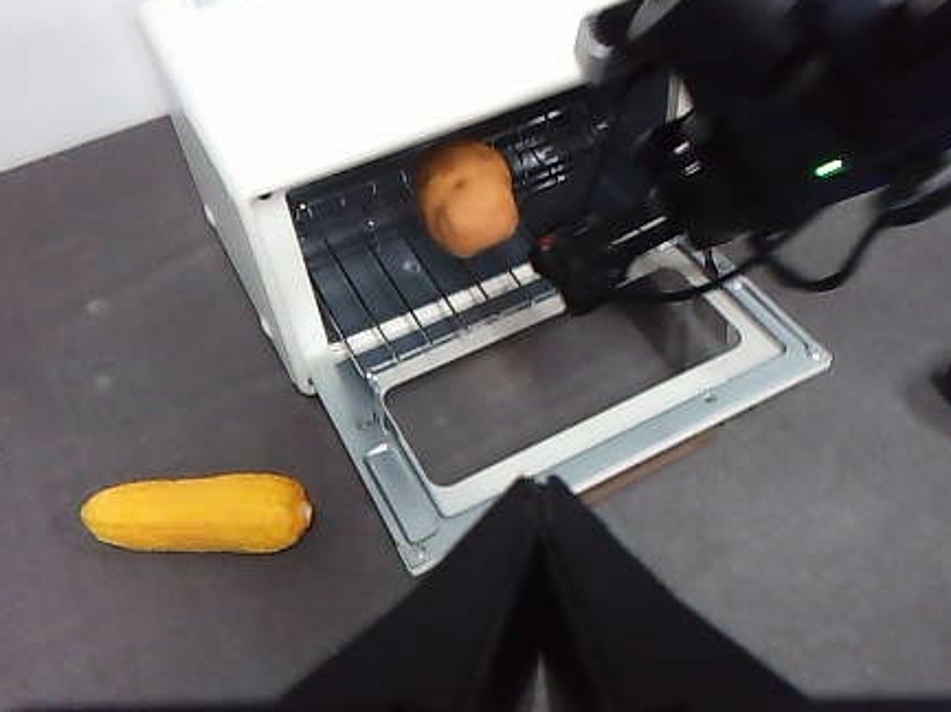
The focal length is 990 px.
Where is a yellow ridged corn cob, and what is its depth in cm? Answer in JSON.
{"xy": [240, 510], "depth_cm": 56.9}
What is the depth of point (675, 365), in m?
0.675
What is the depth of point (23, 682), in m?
0.548
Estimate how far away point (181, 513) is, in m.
0.574
